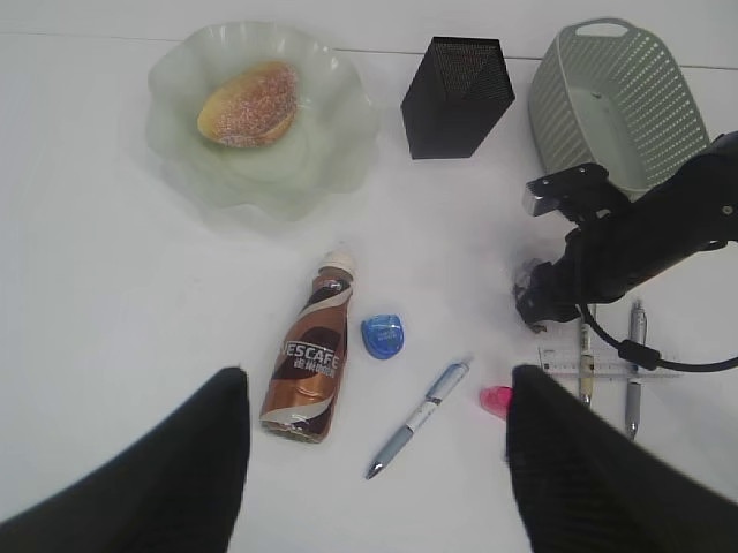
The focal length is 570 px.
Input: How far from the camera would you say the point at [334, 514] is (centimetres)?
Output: 47.4 cm
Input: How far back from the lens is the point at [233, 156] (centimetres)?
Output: 56.8 cm
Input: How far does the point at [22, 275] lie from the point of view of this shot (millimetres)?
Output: 486 mm
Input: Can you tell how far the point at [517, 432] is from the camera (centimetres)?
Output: 11.3 cm
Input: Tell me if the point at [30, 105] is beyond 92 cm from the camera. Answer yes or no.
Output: no
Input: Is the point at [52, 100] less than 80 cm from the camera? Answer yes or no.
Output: yes
